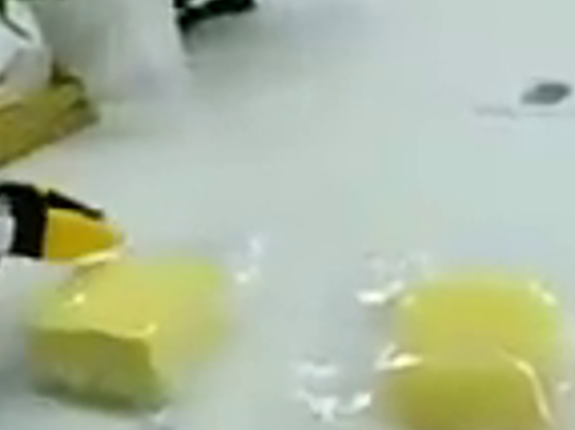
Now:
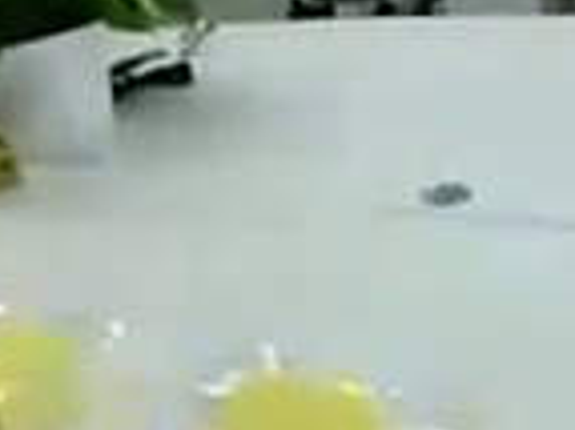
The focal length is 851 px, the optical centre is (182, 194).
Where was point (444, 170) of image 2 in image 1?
[537, 71]
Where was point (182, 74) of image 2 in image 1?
[243, 0]
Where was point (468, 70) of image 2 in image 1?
out of view
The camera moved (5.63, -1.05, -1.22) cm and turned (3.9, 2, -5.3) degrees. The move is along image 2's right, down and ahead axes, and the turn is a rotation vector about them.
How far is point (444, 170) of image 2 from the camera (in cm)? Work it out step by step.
In image 1: (537, 71)
Lens distortion: too large to triangulate
Depth by eye ≈ 65.6 cm
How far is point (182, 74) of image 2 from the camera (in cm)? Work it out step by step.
In image 1: (243, 0)
Lens distortion: small
With the camera's turn undone = (243, 0) rotated by (-3.9, -2, 5.3) degrees = (227, 65)
Parallax in x = 227 − 182 = 45 px
Pixels from centre = 227 − 182 = 45 px
Depth = (focal length × move right − pixels from centre × move ahead) ÷ parallax = (851 × 5.63 − 45 × (-1.22)) ÷ 45 = (4791.13 − (-54.9)) ÷ 45 = 4846.03 ÷ 45 = 107.7 cm
